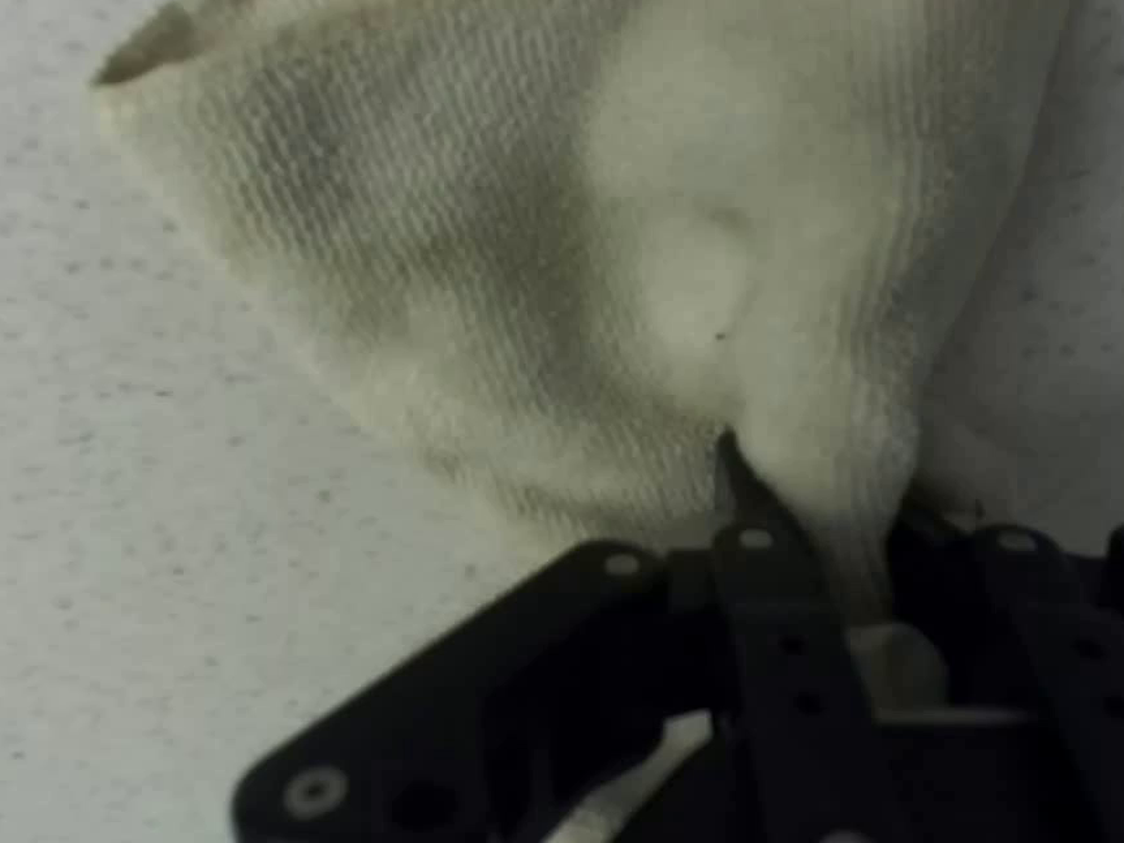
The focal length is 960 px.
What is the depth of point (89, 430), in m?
0.19
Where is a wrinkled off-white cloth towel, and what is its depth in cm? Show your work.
Pixel: (591, 150)
Edges: (105, 67), (978, 263)
Span in the image = √((978 − 105)² + (263 − 67)²) = 895 px
Actual span ≈ 13.6 cm
Depth = focal length × actual span / span in the image = 960 × 13.6 / 895 = 14.6 cm
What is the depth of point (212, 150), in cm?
13.9
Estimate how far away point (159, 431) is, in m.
0.19
